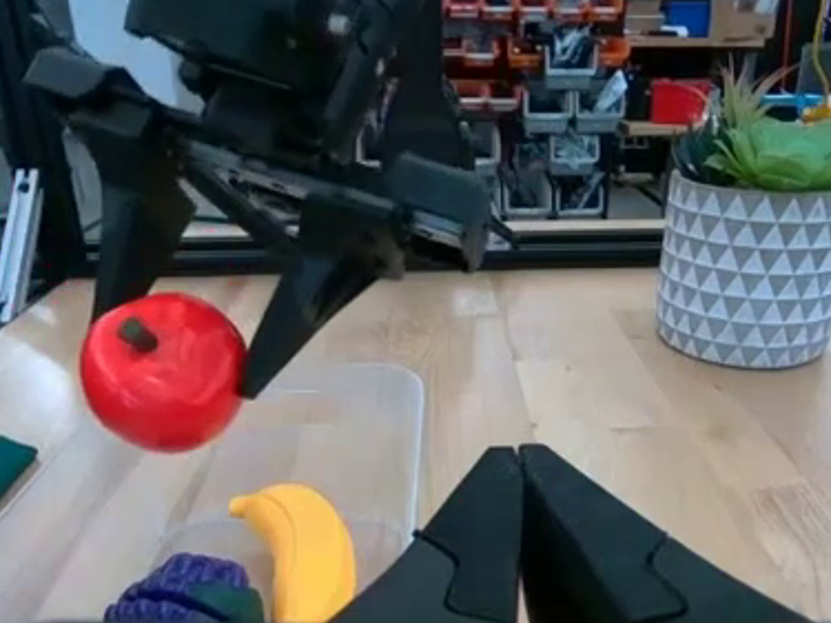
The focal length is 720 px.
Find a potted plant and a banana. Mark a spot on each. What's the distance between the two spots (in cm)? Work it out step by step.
Potted plant: at (767, 182), depth ≈ 45.9 cm
Banana: at (291, 515), depth ≈ 30.7 cm
Difference across the image ≈ 32.6 cm
Depth difference = 45.9 − 30.7 = 15.2 cm
Distance = √(difference across the image² + depth difference²) = √(32.6² + 15.2²) = 36.0 cm
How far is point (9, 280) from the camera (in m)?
0.614
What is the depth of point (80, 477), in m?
0.390
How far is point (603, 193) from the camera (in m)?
2.241
